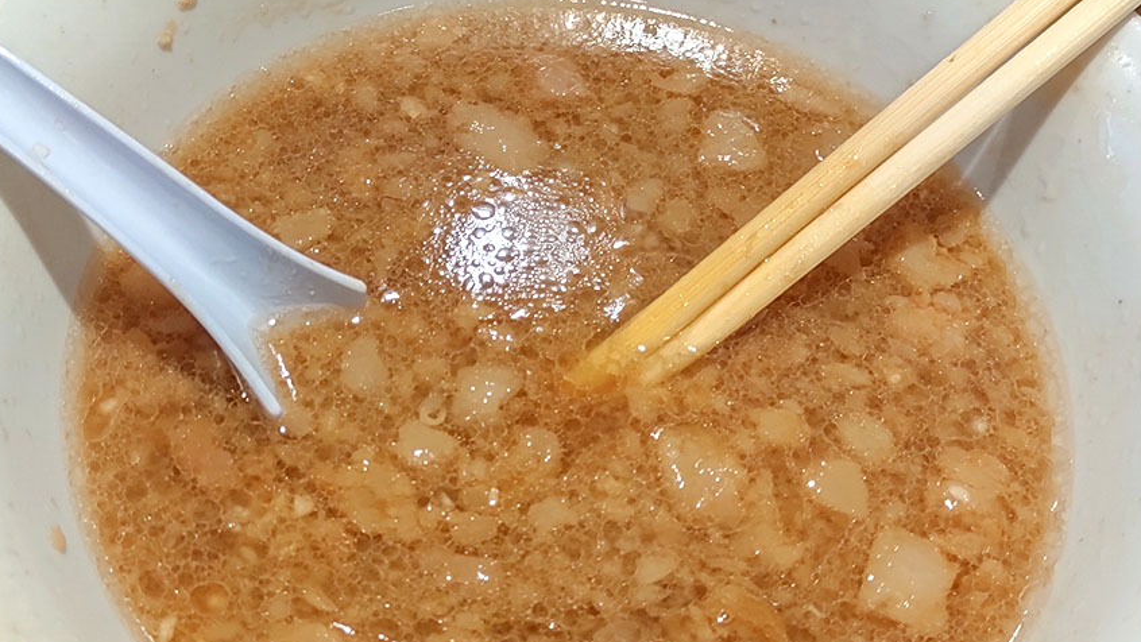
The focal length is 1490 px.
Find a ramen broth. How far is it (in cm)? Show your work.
Location: (541, 499)
Edges: (88, 337), (1043, 548)
Span in pixels = sqrt((1043 - 88)**2 + (548 - 337)**2) = 978 px
Real span ~ 15.5 cm
Depth = focal length * real span / span in pixels = 1490 * 15.5 / 978 = 23.6 cm
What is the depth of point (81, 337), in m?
0.237
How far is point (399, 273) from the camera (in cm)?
25.1
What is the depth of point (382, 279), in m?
0.251
